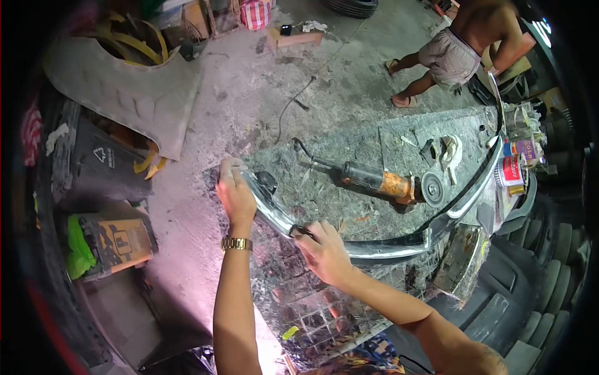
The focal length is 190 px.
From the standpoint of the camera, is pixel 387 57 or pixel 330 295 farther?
pixel 387 57

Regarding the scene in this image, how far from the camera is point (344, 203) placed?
1.506 feet

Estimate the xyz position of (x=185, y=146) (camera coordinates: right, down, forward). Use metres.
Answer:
(-0.887, -0.327, 1.174)

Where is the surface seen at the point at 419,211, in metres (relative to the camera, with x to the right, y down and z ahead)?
(0.347, 0.062, 0.510)

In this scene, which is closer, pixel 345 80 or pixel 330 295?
pixel 330 295

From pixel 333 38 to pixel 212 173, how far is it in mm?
1911

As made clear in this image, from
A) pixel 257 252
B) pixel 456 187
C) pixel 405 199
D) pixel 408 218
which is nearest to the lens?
pixel 257 252

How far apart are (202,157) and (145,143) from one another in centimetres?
66.9

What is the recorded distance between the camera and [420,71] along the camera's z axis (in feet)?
5.28

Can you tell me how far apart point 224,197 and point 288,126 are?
1.07 meters

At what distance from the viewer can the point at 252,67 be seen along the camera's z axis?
1.30 meters

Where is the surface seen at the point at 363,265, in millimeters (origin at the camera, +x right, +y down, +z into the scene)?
(140, 179, 425)

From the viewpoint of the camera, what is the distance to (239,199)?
1.025 feet

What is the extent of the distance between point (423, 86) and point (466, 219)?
107.6 cm

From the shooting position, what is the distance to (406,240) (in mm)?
438

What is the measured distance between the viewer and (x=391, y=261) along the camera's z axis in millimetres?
438

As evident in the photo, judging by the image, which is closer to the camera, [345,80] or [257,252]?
[257,252]

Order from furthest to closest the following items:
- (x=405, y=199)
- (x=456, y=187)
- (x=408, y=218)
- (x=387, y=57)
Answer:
(x=387, y=57) > (x=456, y=187) > (x=408, y=218) > (x=405, y=199)

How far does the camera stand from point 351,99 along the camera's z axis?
140.6cm

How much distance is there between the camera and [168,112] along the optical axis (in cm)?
93.7

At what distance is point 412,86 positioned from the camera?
1199mm

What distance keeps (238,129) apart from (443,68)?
1.47m

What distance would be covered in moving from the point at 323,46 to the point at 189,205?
177.2 cm
